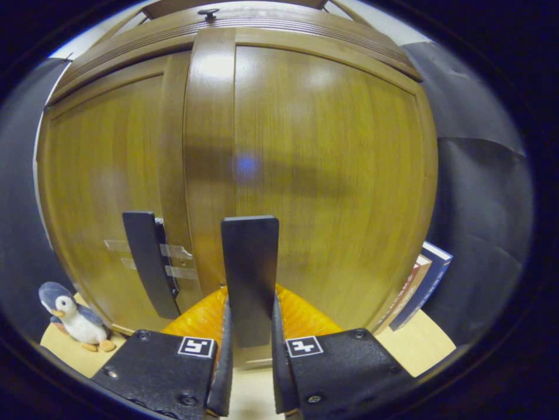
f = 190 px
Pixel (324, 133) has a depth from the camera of 14.7 cm.
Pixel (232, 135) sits 13.5 cm from the camera.
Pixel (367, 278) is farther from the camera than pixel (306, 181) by 6.5 cm.
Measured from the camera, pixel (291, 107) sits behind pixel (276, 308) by 3.0 cm.
